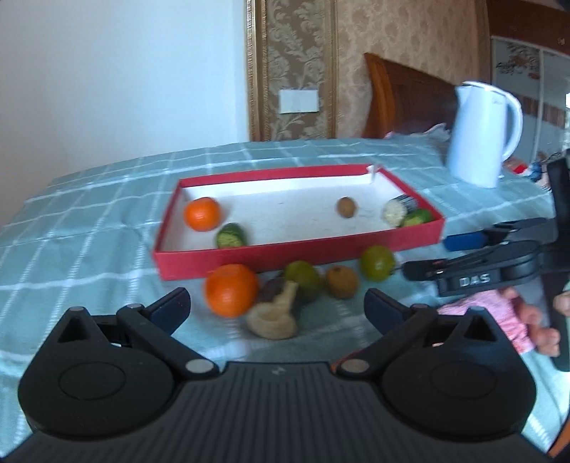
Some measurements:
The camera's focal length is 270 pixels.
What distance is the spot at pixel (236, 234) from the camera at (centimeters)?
25.1 cm
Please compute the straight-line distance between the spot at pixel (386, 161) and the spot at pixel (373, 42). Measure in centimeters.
93.1 cm
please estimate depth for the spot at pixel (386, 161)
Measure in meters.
0.556 m
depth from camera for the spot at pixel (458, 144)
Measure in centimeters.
47.8 cm
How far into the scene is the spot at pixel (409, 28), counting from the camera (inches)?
43.3 in
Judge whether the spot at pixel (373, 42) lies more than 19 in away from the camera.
Yes
